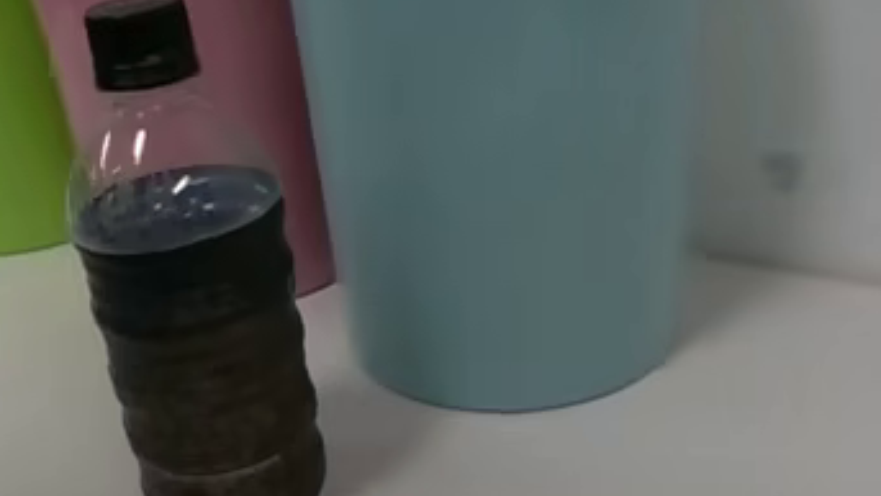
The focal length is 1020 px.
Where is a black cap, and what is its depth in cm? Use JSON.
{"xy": [137, 42], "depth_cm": 28.5}
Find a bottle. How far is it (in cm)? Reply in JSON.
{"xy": [183, 253], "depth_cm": 30.0}
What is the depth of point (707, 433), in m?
0.382
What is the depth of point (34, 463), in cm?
42.5
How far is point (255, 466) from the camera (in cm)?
34.4
